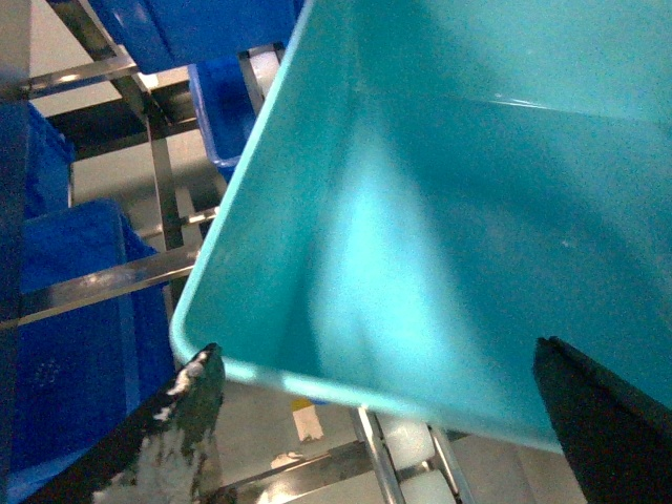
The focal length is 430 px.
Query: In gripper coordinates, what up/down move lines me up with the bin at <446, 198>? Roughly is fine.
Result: Down 2 centimeters
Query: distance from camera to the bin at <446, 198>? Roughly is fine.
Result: 24 centimeters
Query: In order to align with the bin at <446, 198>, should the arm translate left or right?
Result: Right
